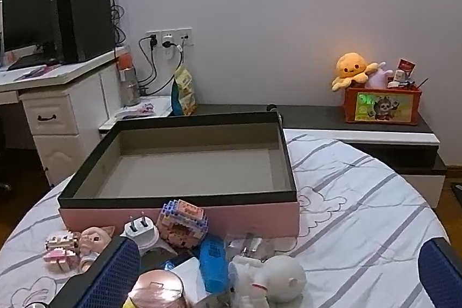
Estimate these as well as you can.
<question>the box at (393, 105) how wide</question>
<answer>~5.7 inches</answer>
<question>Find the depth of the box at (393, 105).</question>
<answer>~53.5 inches</answer>
